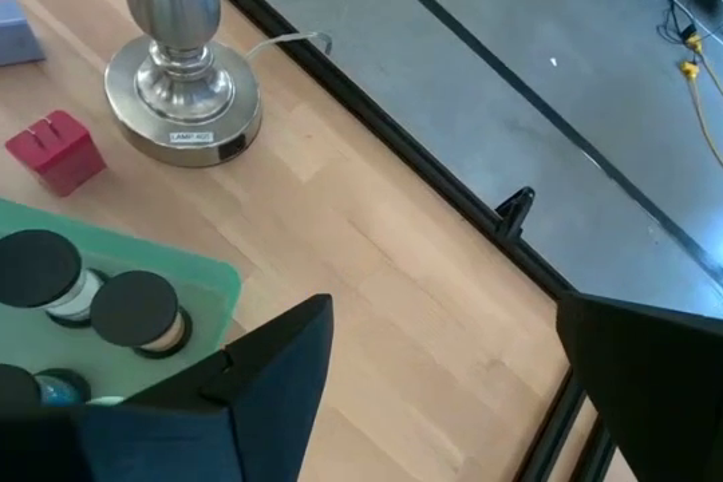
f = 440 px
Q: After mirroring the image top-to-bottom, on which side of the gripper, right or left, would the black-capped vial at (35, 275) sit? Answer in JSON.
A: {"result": "left"}
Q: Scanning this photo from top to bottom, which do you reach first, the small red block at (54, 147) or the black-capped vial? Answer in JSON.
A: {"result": "the small red block"}
